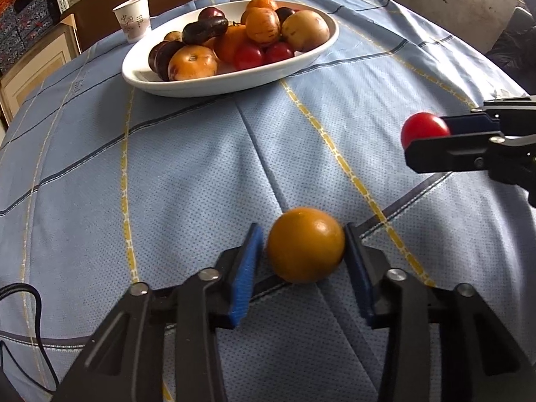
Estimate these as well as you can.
Question: Which is at a greater distance from the camera, the white bowl seen at (x=202, y=85) or the orange fruit seen at (x=305, y=238)?
Answer: The white bowl

Question: Which is at a greater distance from the camera, the paper cup seen at (x=133, y=13) or the tomato seen at (x=422, y=125)?
Answer: The paper cup

Question: Quick check: the orange fruit seen at (x=305, y=238) wider than 6.5 centimeters? True or false?
Answer: False

